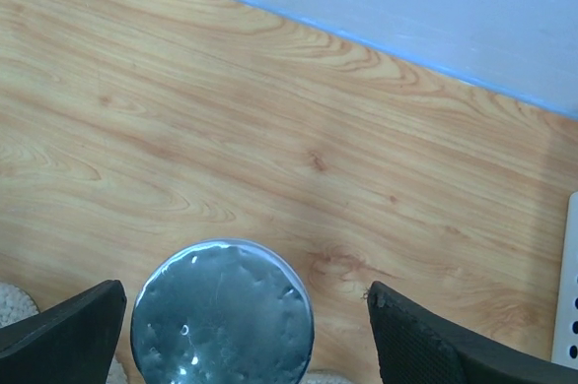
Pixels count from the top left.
the silver-lidded shaker @ (x=223, y=330) from gripper fingertips:
0.02 metres
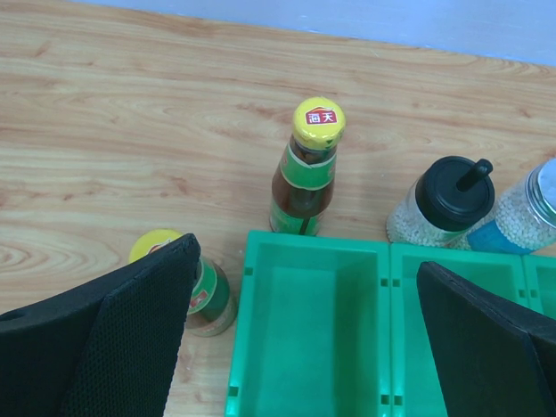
the brown bottle @ (x=308, y=169) from gripper fingertips:
0.13 metres
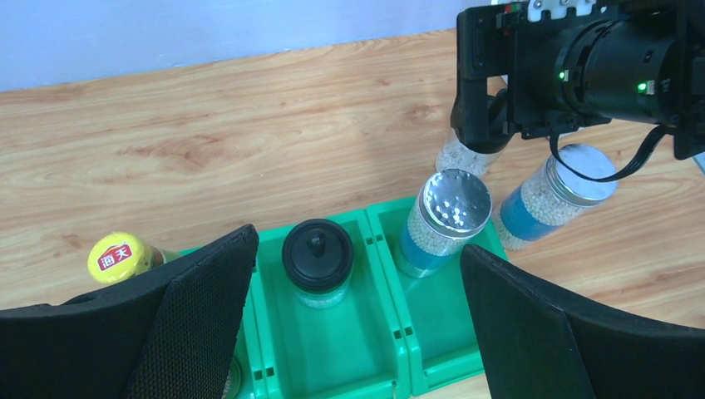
the yellow-capped brown bottle from gripper fingertips:
0.16 metres
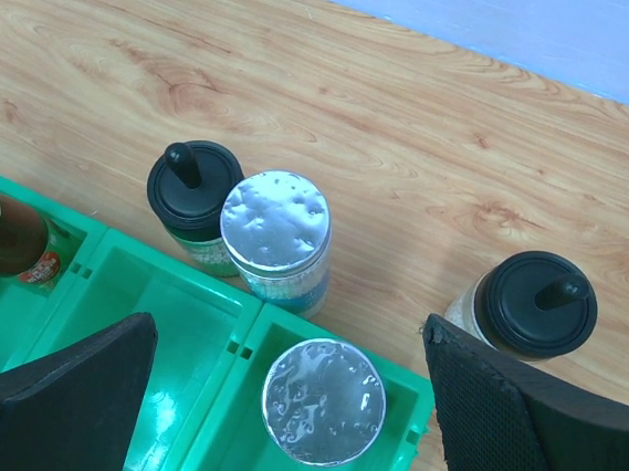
the shaker from gripper fingertips:
0.08 metres
